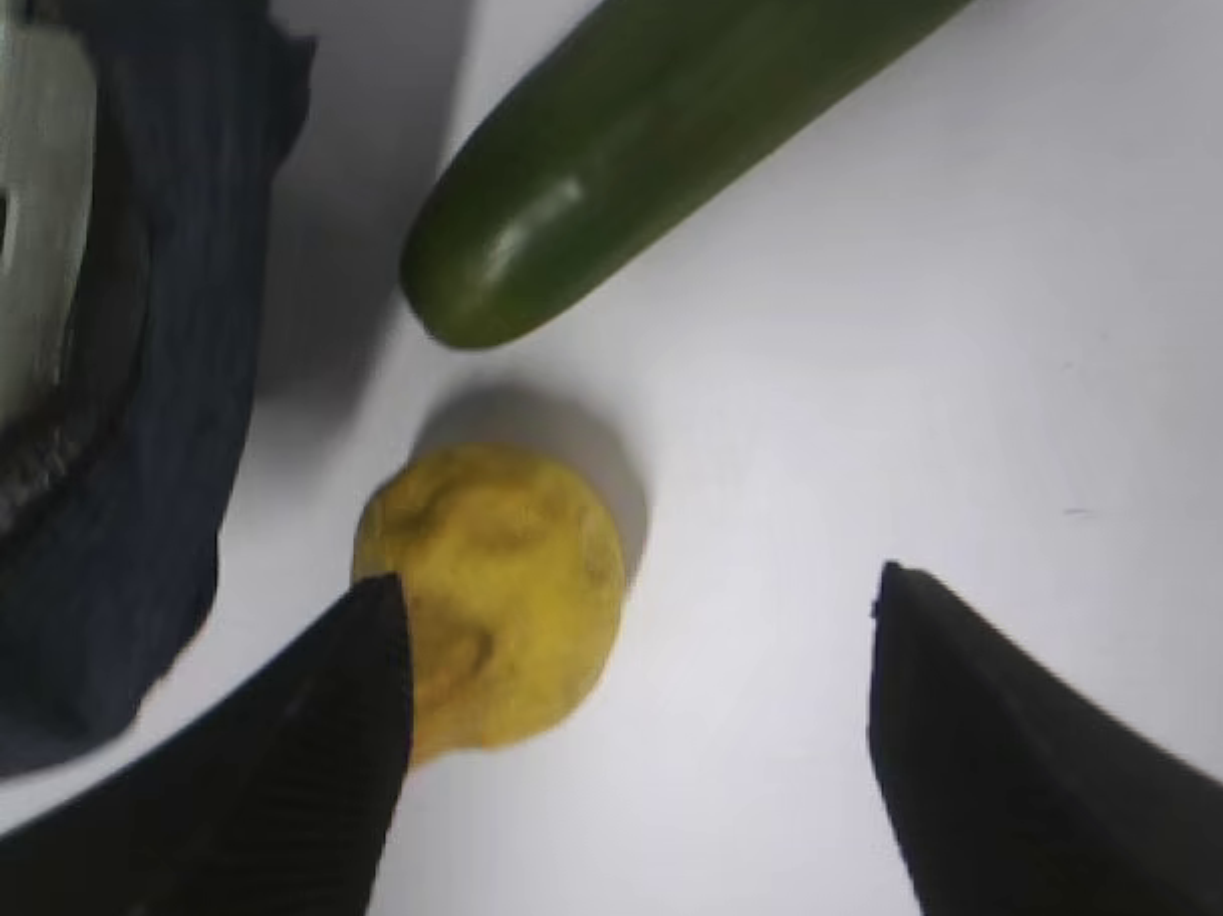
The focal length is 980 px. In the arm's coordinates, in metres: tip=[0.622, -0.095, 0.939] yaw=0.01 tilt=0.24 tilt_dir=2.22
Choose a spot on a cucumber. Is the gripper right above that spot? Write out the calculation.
Cucumber: pixel (671, 91)
Going straight down, the gripper lands at: (709, 402)
Gap right in the image ≈ -0.008 m
Gap up in the image ≈ 0.077 m
Image right, in the arm's axes = (cos(yaw), sin(yaw)) = (cos(0.01), sin(0.01)) = (1.000, 0.010)
Image up, in the arm's axes = (-sin(yaw), cos(yaw)) = (-0.010, 1.000)
Move = gap right · image right + gap up · image up = -0.008 · (1.000, 0.010) + 0.077 · (-0.010, 1.000) = (-0.009, 0.077) m
Target = tip + move = (0.622, -0.095) + (-0.009, 0.077) = (0.613, -0.018) m
Distance to move = √((-0.009)² + 0.077²) = 0.078 m
Lined up (within 0.02 m)? 0.078 ≥ 0.02, so no
